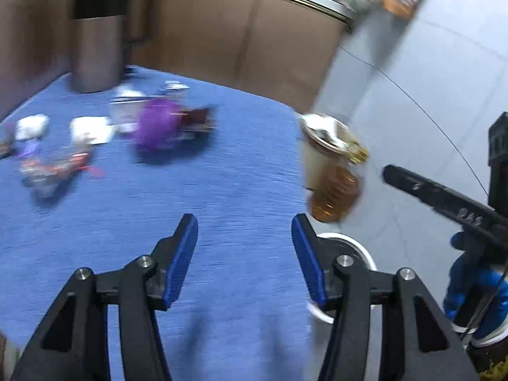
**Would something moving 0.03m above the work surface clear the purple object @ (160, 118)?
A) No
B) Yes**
A)

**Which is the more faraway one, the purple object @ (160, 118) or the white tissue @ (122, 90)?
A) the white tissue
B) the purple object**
A)

